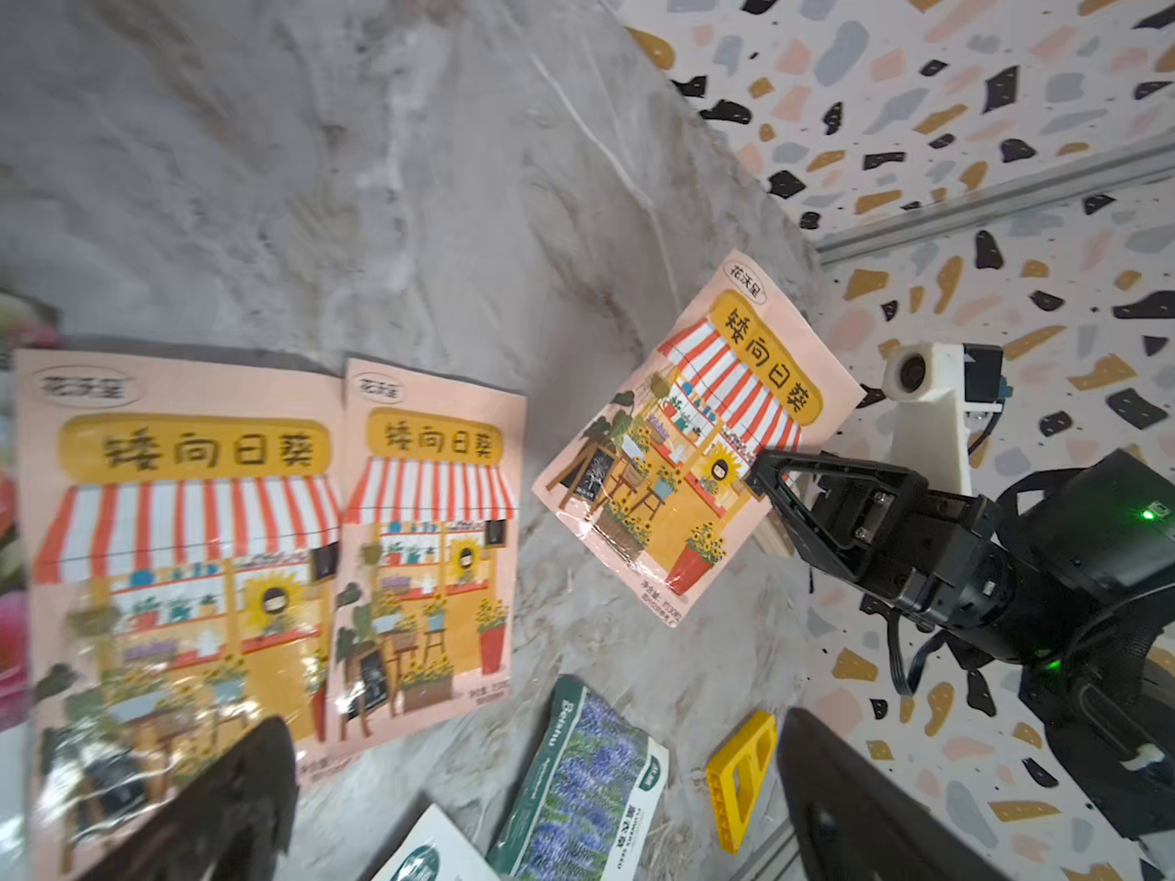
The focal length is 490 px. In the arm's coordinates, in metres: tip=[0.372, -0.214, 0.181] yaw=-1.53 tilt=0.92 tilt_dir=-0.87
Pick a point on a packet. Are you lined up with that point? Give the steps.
Packet: pixel (741, 387)
Going straight down, the gripper lands at: (263, 600)
Gap right in the image ≈ 0.194 m
Gap up in the image ≈ 0.092 m
Image right, in the arm's axes = (cos(yaw), sin(yaw)) = (cos(-1.53), sin(-1.53)) = (0.041, -0.999)
Image up, in the arm's axes = (-sin(yaw), cos(yaw)) = (0.999, 0.041)
Move = gap right × image right + gap up × image up = 0.194 × (0.041, -0.999) + 0.092 × (0.999, 0.041) = (0.100, -0.190) m
New position = tip + move = (0.372, -0.214) + (0.100, -0.190) = (0.472, -0.404) m
Distance to move = √(0.100² + (-0.190)²) = 0.215 m
Lined up (within 0.02 m)? 0.215 ≥ 0.02, so no
